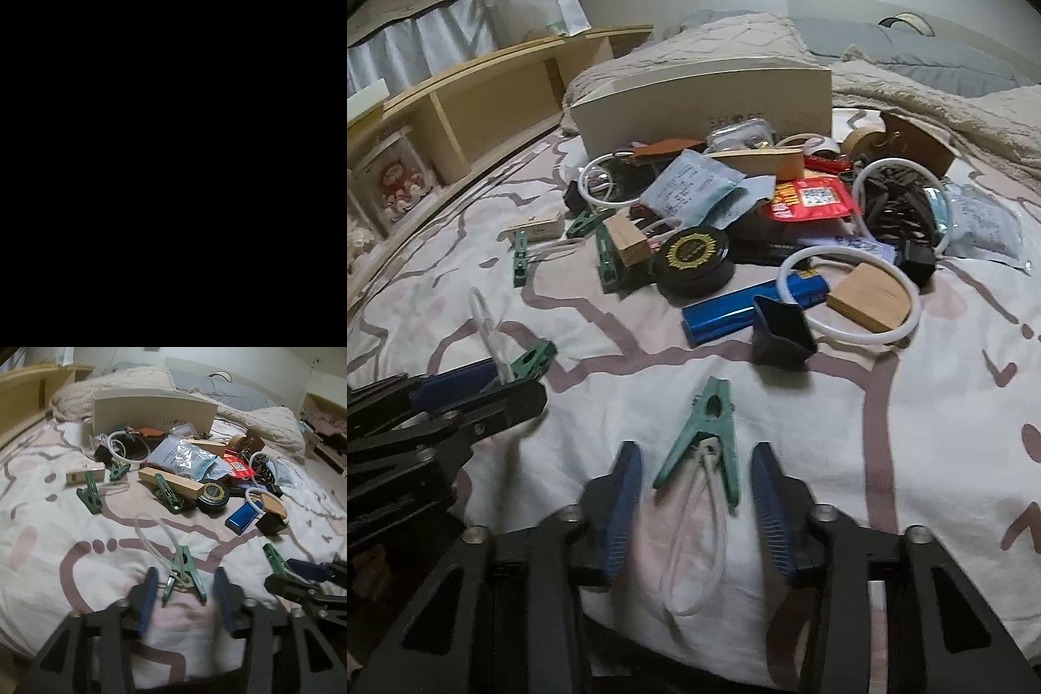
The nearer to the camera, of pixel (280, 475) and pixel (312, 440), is pixel (280, 475).
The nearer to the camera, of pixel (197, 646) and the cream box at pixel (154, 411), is pixel (197, 646).
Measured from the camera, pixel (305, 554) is 6.4 in away.
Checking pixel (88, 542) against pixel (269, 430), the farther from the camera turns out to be pixel (269, 430).
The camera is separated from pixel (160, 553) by 5.5 in.
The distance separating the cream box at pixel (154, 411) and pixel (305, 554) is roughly 14.8 in.
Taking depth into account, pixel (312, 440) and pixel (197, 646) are 47.7 in apart.
